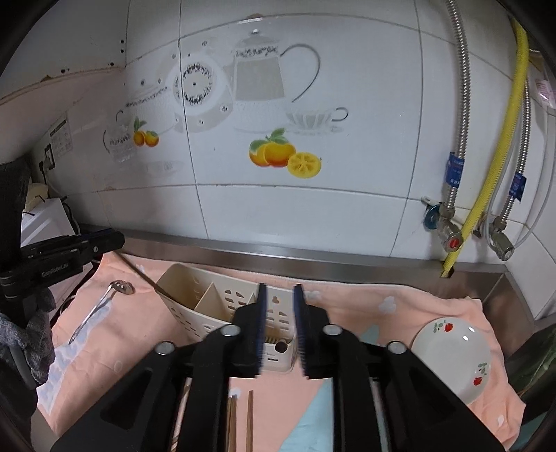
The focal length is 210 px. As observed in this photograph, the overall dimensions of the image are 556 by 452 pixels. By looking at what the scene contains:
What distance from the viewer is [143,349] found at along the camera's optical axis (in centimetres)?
30.0

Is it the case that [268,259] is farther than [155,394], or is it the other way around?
[268,259]

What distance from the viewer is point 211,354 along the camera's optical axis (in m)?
0.062

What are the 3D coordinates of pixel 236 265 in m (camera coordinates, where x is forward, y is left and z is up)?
(0.375, 0.072, -0.052)

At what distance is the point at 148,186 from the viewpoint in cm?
35.0

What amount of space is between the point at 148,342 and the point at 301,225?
0.355m

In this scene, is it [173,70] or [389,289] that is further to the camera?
[389,289]

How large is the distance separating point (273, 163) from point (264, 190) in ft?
0.146

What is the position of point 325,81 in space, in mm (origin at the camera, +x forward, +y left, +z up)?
(204, -58, 186)

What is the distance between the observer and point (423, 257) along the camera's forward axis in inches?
12.33

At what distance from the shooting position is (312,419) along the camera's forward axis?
0.716 ft

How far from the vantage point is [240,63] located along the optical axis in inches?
8.08

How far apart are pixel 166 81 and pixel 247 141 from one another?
170 mm

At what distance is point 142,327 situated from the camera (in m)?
0.338

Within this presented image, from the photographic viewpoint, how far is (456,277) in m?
0.289

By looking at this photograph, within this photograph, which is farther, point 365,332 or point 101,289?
point 101,289

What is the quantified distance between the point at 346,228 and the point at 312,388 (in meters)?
0.254

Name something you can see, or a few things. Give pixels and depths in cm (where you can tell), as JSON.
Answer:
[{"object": "metal slotted spoon", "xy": [121, 286], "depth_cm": 39.2}, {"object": "caddy", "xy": [194, 295], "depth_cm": 32.2}, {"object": "small white plate", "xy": [451, 355]}, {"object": "steel ledge", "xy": [312, 253], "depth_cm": 34.7}]
